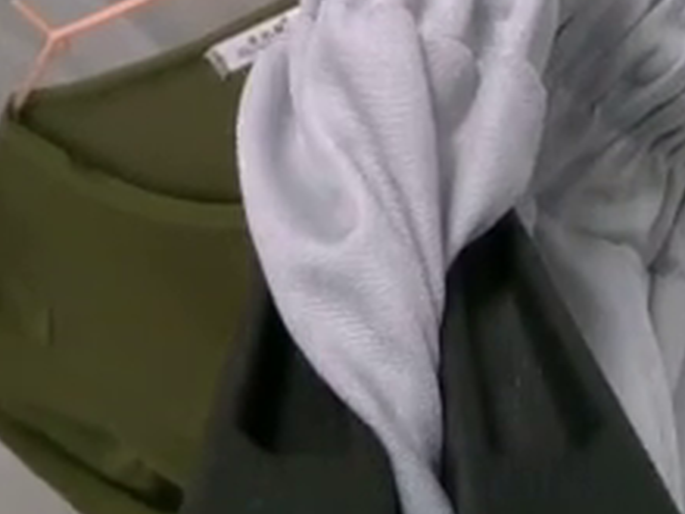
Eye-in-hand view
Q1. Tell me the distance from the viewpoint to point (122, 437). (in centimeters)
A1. I'd estimate 58.0 centimeters.

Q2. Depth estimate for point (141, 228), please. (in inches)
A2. Around 19.1 inches.

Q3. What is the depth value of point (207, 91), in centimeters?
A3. I'd estimate 44.6 centimeters.

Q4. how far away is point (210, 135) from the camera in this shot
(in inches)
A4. 18.1 inches or so.

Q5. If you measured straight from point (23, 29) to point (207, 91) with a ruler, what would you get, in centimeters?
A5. Approximately 61.9 centimeters.

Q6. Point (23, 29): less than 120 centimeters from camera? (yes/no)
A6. Yes.

